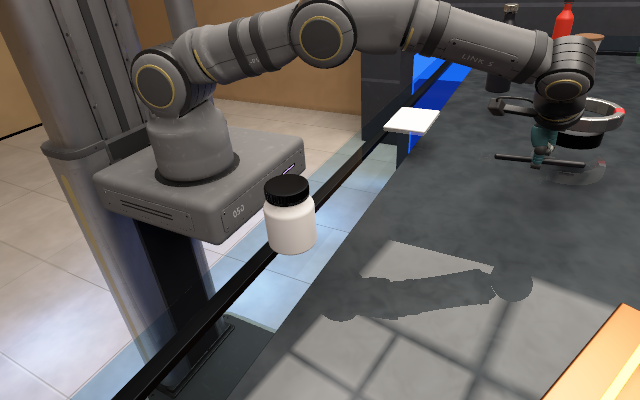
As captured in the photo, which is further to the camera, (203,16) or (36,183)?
(203,16)

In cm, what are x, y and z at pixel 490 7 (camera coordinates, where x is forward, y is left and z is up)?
(214.5, -91.8, 103.6)

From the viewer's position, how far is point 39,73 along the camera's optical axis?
0.63 metres

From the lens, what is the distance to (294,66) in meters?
3.44

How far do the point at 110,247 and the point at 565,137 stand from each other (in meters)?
0.89

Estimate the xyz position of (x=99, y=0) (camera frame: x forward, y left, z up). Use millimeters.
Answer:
(676, 374, 339)

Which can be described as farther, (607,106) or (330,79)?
(330,79)

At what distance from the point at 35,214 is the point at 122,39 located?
2.12 m

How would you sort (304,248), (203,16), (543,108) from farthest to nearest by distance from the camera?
1. (203,16)
2. (543,108)
3. (304,248)

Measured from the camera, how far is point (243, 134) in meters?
0.83

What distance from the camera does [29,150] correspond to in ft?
10.46

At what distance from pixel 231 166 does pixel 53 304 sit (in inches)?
58.55

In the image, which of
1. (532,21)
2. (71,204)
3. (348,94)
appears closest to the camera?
(71,204)

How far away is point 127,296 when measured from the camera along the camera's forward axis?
0.87 m

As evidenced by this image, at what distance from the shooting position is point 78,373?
4.611ft

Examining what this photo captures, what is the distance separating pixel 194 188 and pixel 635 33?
2280 mm

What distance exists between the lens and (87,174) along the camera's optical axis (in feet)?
2.36

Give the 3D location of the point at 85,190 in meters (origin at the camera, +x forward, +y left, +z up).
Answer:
(0.731, 0.430, 0.017)

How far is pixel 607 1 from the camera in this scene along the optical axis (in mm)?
1909

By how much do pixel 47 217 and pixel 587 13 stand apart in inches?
121.72

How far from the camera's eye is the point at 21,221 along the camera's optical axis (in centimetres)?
228.7

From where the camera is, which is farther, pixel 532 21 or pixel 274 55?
pixel 532 21

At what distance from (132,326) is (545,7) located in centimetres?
231.8
